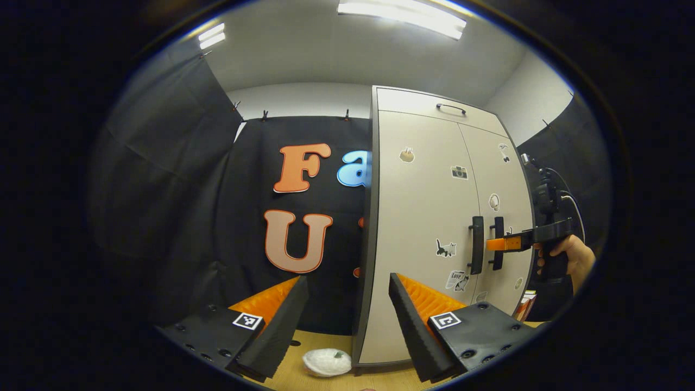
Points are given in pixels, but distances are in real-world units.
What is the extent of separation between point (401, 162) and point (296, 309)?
38.0 centimetres

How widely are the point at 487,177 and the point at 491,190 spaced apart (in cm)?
4.3

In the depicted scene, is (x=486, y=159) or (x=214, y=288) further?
(x=214, y=288)

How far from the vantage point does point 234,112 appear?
0.819 m

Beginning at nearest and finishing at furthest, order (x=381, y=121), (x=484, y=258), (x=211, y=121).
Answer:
(x=484, y=258), (x=381, y=121), (x=211, y=121)

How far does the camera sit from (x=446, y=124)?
428 mm

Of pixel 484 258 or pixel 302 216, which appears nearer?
pixel 484 258

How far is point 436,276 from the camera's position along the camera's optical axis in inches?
11.66

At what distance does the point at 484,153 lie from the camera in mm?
383

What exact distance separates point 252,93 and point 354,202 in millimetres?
2579

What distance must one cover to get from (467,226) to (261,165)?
0.987m

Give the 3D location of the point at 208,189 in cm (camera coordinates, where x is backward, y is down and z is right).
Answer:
(-68.1, -4.8, -70.6)

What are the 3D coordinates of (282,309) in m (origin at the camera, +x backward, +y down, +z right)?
(-0.085, 0.082, -0.042)

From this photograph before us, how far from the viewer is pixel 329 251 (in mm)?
750

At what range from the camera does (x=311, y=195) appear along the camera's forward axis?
83.2 cm

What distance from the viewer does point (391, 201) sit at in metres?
0.355

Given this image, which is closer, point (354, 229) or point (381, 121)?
point (381, 121)

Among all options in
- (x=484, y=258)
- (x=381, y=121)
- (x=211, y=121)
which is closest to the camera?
(x=484, y=258)

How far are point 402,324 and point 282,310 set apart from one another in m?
0.080

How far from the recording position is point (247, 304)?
0.081 metres

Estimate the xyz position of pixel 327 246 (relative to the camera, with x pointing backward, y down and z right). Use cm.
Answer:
(-75.6, 25.4, -8.8)

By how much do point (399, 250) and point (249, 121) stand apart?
1.297 metres

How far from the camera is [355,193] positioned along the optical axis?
33.47 inches
